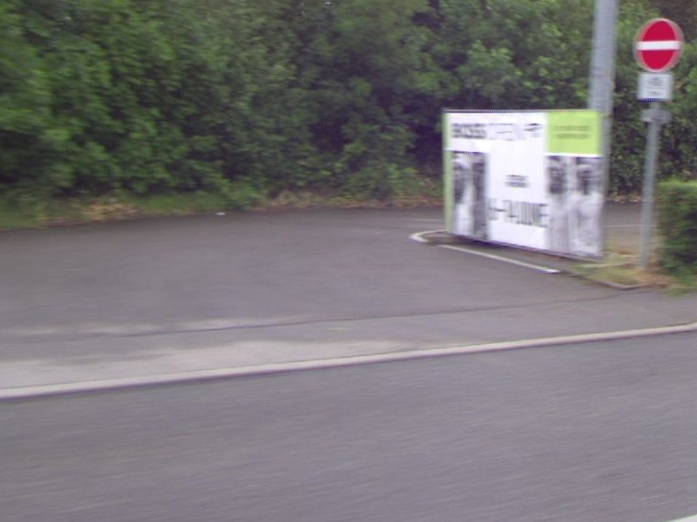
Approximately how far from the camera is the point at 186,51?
1890 centimetres

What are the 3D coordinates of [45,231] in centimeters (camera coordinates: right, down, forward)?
(-456, -46, 1447)

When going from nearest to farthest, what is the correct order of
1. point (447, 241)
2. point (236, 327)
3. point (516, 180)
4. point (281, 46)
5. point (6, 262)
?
point (236, 327) → point (6, 262) → point (516, 180) → point (447, 241) → point (281, 46)

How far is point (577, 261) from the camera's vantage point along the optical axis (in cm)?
1063

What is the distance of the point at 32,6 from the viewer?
17.7 meters

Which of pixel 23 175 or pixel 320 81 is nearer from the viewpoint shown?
pixel 23 175

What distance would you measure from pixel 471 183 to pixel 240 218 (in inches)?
219

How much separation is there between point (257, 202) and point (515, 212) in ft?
31.0

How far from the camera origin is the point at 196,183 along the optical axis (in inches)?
803

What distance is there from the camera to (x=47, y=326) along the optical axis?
24.7ft

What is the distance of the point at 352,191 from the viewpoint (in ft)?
72.8

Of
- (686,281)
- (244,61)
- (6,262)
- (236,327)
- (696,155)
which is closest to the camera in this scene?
(236,327)

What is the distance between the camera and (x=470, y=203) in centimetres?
1299

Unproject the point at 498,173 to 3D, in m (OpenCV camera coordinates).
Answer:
(2.08, -1.14, 12.31)

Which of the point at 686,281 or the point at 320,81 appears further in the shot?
the point at 320,81

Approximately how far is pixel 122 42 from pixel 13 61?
2291 mm

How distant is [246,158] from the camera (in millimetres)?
21046

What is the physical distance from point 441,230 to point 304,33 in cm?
1125

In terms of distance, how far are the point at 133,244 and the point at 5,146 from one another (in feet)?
16.8

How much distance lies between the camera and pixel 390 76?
74.8 ft

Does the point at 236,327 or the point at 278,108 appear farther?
the point at 278,108

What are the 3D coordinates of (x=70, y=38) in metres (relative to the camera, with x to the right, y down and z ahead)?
(-5.21, -4.07, 17.57)

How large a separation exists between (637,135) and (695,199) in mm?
16827
